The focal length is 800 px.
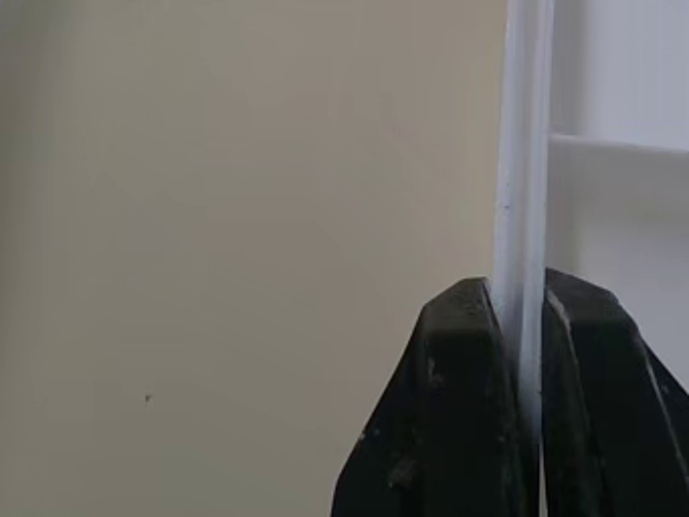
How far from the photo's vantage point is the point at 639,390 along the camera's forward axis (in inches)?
2.65

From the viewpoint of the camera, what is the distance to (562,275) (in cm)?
8.3

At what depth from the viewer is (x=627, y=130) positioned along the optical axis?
0.137m

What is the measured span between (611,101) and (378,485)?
0.100 meters

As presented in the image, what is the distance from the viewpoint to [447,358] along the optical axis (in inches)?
2.84

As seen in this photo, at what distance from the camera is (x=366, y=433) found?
6.9 centimetres

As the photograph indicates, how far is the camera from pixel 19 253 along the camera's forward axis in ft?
0.645

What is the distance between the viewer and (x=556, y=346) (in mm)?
75

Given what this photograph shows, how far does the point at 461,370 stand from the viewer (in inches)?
2.79

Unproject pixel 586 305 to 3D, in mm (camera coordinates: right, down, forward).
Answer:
(24, 5, 77)

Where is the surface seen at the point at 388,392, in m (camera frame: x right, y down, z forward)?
(0.004, 0.012, 0.072)

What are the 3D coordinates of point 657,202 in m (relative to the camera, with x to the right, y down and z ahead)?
(0.054, -0.010, 0.133)

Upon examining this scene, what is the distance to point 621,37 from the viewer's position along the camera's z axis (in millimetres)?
145
